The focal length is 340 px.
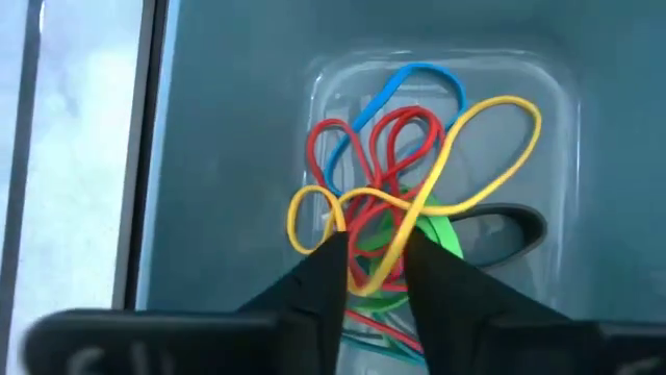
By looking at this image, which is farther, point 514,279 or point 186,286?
point 514,279

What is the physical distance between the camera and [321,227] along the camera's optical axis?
146mm

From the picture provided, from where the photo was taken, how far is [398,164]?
14.1 centimetres

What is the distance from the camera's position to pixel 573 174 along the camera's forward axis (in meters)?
0.133

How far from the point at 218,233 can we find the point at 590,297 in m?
0.134

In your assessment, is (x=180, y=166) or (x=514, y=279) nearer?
(x=180, y=166)

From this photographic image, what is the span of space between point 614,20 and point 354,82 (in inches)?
3.68

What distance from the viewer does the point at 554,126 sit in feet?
0.444

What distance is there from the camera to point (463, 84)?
5.71 inches

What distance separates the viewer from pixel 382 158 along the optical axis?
0.479 feet

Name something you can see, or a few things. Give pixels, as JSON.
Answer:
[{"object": "yellow band", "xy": [458, 167]}]

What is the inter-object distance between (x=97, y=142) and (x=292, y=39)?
0.131 m

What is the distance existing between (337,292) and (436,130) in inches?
3.48

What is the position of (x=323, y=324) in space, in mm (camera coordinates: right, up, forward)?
(-2, -24, 62)

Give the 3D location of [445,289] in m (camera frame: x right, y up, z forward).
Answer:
(0.024, -0.021, 0.073)

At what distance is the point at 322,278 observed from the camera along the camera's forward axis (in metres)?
0.073

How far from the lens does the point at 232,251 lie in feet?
0.375

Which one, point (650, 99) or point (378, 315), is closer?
point (650, 99)
